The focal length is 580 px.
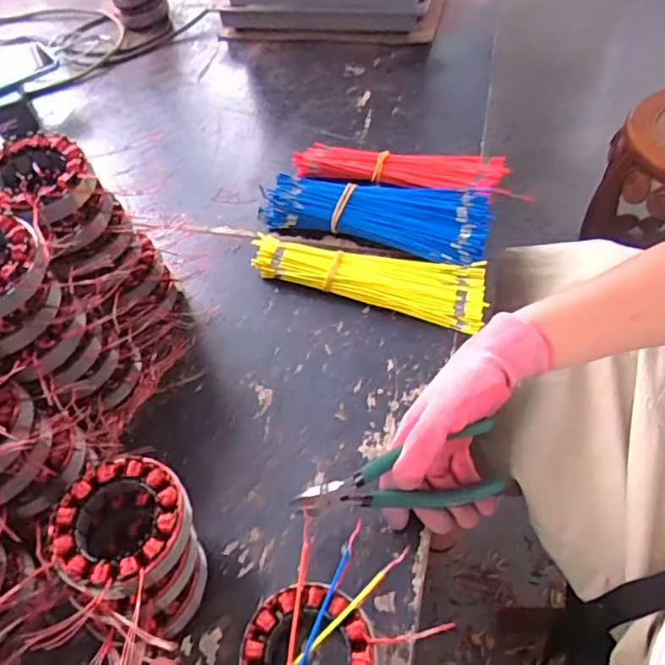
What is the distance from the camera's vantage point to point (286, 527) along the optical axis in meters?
0.46

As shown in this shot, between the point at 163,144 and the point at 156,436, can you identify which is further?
the point at 163,144

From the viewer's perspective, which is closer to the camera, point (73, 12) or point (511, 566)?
point (511, 566)

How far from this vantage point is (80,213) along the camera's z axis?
46.9 cm

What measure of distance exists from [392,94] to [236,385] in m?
0.49

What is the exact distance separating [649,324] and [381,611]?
279 mm

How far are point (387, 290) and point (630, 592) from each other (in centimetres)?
33.4

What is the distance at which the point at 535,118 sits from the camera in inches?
66.27

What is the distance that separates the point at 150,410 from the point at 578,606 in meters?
0.44

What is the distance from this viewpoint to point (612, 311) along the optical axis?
0.41m

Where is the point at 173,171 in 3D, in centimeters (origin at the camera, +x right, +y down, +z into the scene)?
(-20.5, -20.8, 75.2)

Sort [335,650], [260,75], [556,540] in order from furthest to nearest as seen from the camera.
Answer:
[260,75], [556,540], [335,650]

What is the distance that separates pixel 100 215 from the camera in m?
0.48

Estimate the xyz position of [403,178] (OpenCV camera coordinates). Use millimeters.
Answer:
(83, -178, 672)

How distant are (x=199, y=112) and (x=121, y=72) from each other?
7.15 inches

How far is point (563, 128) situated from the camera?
172.4 cm

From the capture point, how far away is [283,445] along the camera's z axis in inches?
19.76

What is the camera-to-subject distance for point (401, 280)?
0.57 meters

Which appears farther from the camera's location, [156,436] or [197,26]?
[197,26]

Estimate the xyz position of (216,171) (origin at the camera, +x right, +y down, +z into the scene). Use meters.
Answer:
(-0.149, -0.206, 0.745)

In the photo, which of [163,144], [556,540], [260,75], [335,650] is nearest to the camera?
[335,650]

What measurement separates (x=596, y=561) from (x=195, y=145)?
2.204 ft

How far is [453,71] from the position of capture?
0.85 meters
